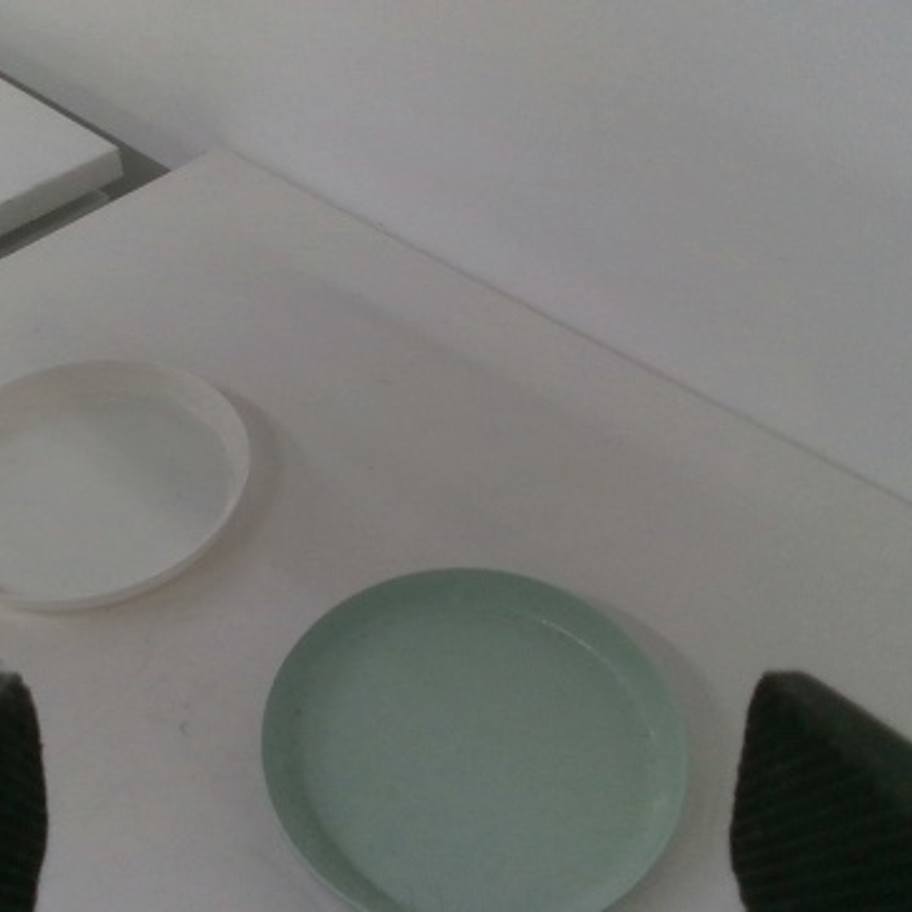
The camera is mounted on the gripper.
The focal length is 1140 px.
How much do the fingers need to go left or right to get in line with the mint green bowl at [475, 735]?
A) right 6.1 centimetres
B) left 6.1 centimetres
A
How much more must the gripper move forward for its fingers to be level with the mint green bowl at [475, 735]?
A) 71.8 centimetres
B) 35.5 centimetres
B
